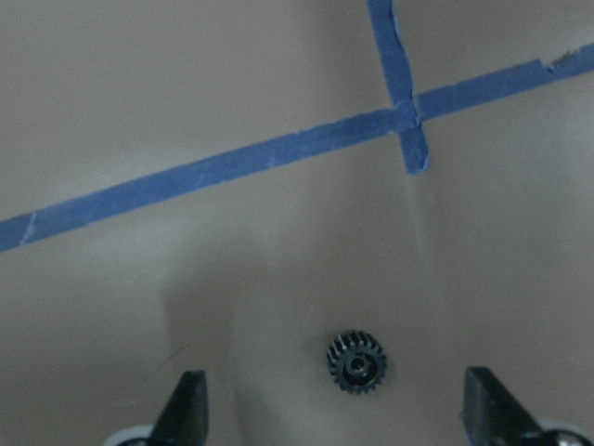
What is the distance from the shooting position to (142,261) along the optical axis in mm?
156

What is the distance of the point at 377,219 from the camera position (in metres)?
0.163

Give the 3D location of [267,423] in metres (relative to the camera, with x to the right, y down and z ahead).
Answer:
(-0.013, 0.079, 0.171)

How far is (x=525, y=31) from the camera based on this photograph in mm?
158

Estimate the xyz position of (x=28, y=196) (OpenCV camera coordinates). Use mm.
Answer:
(-94, -10, 149)

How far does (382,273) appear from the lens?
16.6 centimetres

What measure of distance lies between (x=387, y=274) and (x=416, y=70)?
76 mm

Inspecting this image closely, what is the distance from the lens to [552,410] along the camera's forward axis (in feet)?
0.602

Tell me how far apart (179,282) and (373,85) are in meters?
0.100

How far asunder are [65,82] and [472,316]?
17.3 cm

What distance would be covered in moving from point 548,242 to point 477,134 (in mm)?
54

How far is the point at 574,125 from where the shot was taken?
0.166m

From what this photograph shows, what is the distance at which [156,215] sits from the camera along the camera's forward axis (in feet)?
0.505

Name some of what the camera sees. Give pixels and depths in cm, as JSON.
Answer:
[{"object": "small black bearing gear", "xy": [356, 362], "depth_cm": 16.7}]

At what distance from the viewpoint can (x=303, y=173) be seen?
15.7 cm

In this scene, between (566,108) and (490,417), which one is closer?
(490,417)

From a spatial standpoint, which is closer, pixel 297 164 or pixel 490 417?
pixel 490 417

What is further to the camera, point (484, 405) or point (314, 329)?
point (314, 329)
